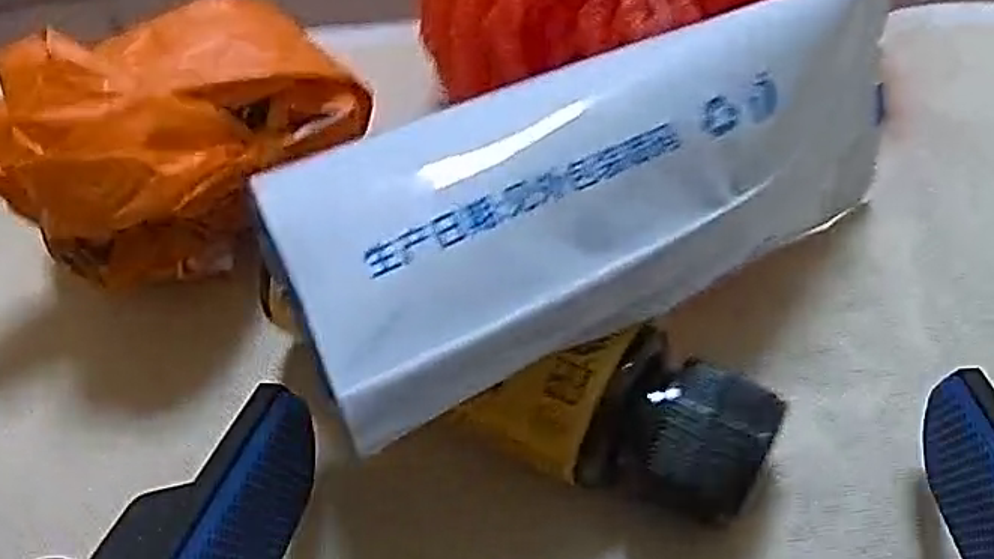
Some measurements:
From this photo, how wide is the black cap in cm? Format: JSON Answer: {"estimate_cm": 1.7}
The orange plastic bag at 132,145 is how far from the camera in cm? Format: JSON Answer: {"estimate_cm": 11.3}
